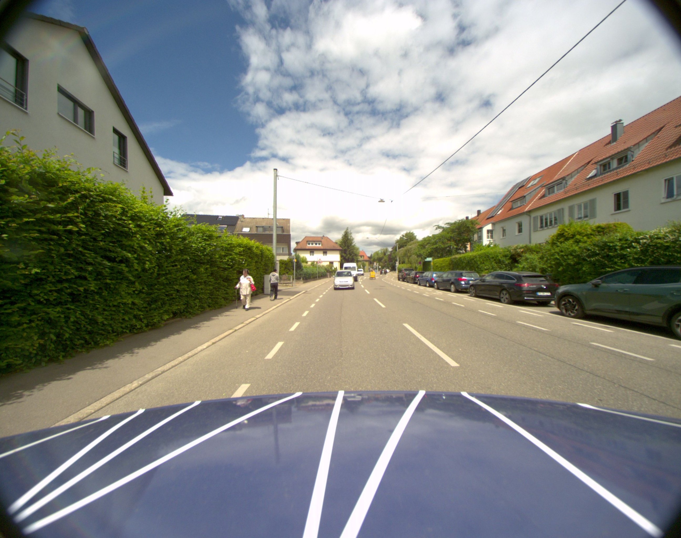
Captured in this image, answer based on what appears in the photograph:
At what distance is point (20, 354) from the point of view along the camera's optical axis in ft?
11.5

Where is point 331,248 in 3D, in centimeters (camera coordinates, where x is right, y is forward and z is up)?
(-261, 6298, 618)

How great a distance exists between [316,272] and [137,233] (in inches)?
1209

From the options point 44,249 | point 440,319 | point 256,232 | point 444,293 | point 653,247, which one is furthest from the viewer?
point 256,232

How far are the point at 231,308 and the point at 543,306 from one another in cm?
1357

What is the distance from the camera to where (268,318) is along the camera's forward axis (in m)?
8.70

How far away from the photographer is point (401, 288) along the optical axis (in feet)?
64.6

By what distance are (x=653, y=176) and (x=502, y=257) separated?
30.5 feet

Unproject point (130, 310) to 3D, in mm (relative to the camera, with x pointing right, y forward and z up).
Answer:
(-4683, 5302, -854)

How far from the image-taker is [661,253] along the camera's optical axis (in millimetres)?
8059

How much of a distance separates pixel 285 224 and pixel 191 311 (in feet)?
106

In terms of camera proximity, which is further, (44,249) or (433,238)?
(433,238)

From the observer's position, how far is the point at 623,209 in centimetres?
1689

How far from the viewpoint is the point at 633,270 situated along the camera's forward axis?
887cm

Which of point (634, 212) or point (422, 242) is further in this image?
point (422, 242)

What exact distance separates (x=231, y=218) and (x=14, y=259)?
37655 mm

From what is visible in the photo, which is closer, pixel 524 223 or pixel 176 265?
pixel 176 265

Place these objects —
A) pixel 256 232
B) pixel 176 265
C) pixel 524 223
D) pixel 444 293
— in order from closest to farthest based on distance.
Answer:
pixel 176 265, pixel 444 293, pixel 524 223, pixel 256 232

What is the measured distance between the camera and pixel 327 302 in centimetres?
1243

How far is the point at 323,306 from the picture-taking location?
36.5 ft

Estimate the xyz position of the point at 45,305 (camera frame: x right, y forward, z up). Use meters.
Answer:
(-4.52, 3.64, -0.51)

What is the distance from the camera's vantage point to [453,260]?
25.1m

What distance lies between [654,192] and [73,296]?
2720cm
